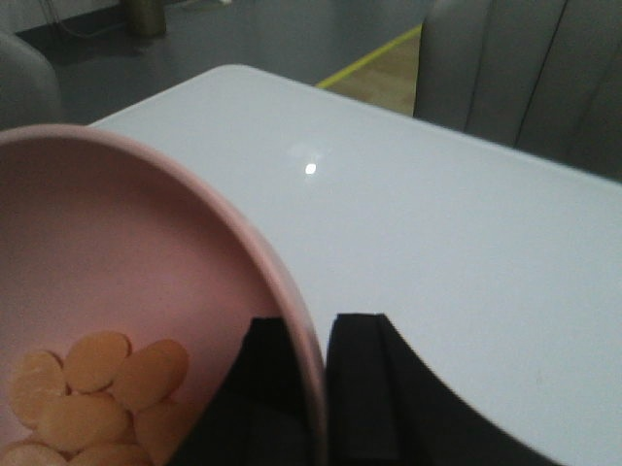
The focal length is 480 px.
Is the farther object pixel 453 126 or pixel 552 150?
pixel 453 126

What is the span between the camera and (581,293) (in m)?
0.43

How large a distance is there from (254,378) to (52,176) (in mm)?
79

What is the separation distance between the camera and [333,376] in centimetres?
9.7

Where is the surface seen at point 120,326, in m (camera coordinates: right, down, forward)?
(-0.062, 0.035, 0.159)

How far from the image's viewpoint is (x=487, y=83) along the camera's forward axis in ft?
3.36

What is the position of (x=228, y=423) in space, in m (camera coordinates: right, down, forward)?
(-0.013, 0.033, 0.079)

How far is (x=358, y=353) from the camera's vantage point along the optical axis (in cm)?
10.3

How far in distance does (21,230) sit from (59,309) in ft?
0.10

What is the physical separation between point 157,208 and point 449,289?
1.128 ft

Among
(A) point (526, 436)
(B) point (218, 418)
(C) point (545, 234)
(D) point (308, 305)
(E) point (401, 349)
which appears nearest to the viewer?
(B) point (218, 418)

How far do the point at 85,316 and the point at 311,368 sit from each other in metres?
0.10

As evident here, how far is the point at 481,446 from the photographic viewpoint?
2.75 inches

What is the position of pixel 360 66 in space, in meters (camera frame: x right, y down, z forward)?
(0.293, -0.880, 2.717)

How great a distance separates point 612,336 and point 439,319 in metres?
0.14

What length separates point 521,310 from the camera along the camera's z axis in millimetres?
414

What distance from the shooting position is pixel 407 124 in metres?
0.67

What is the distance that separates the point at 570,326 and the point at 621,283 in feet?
0.27

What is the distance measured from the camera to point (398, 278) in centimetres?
44.4

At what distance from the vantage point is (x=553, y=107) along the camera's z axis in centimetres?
98.0

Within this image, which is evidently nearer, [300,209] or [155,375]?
[155,375]

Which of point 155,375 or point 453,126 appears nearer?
point 155,375

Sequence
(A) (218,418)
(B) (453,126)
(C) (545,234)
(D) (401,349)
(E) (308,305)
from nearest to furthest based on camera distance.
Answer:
1. (A) (218,418)
2. (D) (401,349)
3. (E) (308,305)
4. (C) (545,234)
5. (B) (453,126)
